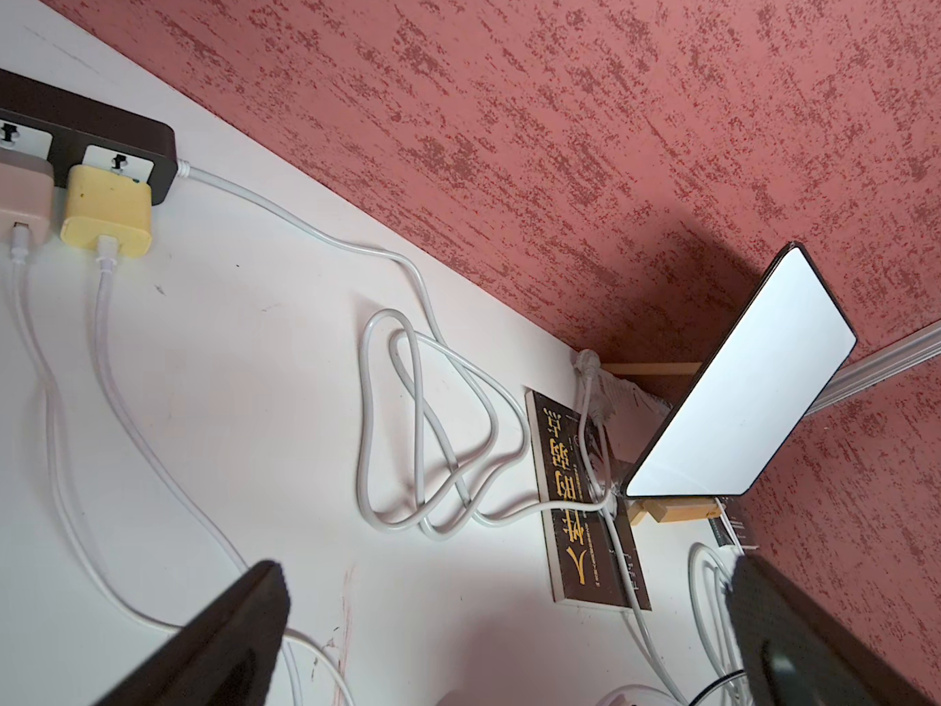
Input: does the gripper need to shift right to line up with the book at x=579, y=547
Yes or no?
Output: yes
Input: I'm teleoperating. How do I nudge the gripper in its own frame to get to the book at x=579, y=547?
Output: right by 7.0 cm, down by 30.9 cm, forward by 25.0 cm
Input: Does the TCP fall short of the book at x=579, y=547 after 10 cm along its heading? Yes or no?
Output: yes
